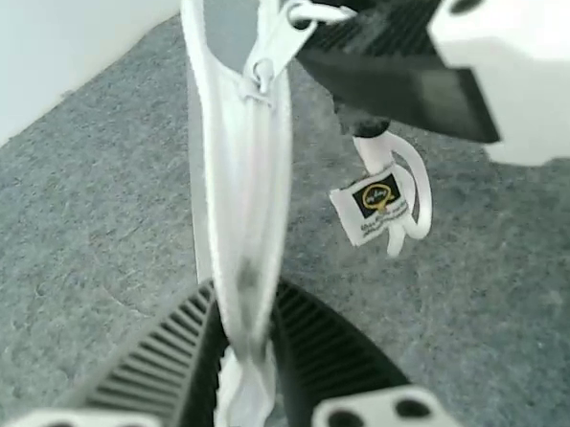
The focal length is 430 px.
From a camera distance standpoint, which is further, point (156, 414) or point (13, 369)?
point (13, 369)

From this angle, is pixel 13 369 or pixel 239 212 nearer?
pixel 239 212

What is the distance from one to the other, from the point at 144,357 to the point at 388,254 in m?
0.209

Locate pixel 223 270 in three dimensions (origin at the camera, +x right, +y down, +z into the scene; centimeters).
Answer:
(-1.5, 1.4, 10.8)

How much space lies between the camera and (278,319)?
107 millimetres

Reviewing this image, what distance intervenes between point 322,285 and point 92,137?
0.236m

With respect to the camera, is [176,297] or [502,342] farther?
[176,297]

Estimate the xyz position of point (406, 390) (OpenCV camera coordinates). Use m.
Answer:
(0.022, 0.032, 0.079)

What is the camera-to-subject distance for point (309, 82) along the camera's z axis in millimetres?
351

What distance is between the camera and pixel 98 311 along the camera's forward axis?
11.52 inches

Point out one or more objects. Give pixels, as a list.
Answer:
- small label (375, 202)
- zipper slider (262, 73)

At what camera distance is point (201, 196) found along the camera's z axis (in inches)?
12.61

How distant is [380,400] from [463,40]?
0.073 metres

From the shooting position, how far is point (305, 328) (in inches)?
3.97

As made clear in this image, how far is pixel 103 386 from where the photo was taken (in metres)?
0.082

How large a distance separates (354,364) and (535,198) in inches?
9.44

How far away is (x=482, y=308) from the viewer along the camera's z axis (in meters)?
0.252

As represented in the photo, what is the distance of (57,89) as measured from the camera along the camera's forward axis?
41.9cm
